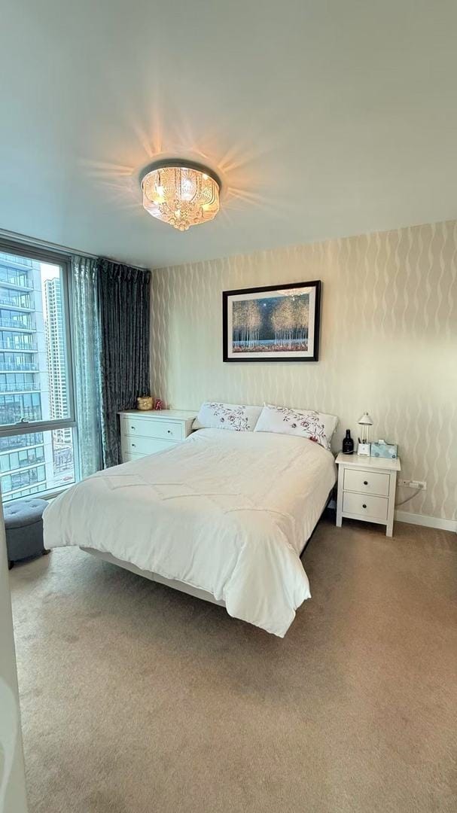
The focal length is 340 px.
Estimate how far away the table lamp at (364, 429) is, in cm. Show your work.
Edges: (366, 413), (363, 456)
Physical span ~ 37.9 cm
Span in the image = sqrt((366 - 363)**2 + (456 - 413)**2) = 43 px
Distance = focal length * physical span / span in the image = 340 * 37.9 / 43 = 299.7 cm
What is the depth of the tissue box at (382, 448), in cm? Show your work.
Edges: (370, 448), (397, 451)
Physical span ~ 23.2 cm
Span in the image = sqrt((397 - 370)**2 + (451 - 448)**2) = 27 px
Distance = focal length * physical span / span in the image = 340 * 23.2 / 27 = 292.1 cm
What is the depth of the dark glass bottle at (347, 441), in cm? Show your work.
Edges: (348, 429), (348, 454)
Physical span ~ 22.9 cm
Span in the image = 454 - 429 = 25 px
Distance = focal length * physical span / span in the image = 340 * 22.9 / 25 = 311.4 cm
